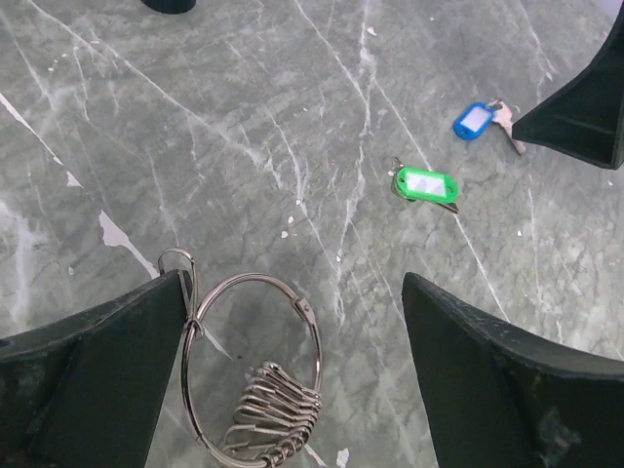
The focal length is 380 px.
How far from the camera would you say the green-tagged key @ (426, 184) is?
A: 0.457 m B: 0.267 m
B
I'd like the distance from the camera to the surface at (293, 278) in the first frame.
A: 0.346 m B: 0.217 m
B
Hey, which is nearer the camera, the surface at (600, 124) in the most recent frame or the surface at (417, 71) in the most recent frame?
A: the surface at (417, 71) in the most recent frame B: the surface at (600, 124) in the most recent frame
B
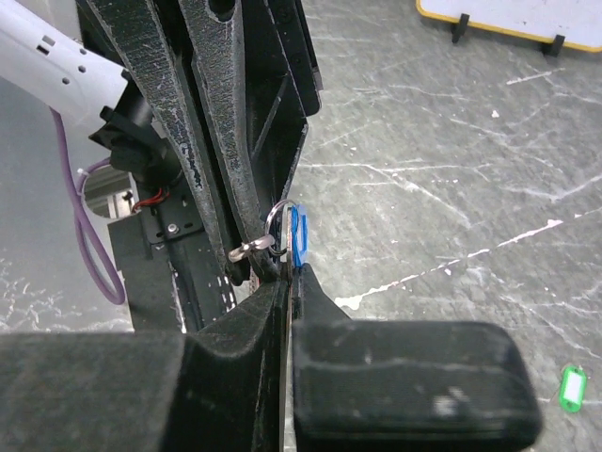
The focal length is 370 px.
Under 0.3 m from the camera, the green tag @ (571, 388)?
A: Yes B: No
B
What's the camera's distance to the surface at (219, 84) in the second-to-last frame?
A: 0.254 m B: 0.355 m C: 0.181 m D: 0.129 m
A
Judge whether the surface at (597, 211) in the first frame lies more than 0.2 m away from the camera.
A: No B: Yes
B
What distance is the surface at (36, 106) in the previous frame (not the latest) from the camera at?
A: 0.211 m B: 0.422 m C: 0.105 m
A
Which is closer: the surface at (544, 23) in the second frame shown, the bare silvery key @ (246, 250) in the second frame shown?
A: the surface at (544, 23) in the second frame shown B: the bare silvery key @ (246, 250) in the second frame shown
B
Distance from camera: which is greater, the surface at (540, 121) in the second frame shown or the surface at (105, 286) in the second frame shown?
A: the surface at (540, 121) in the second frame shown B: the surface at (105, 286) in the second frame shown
A
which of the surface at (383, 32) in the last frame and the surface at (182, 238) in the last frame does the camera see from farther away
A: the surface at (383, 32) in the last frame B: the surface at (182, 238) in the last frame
A
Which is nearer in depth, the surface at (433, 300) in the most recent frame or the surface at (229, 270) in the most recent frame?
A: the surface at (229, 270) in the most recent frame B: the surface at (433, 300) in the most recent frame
A
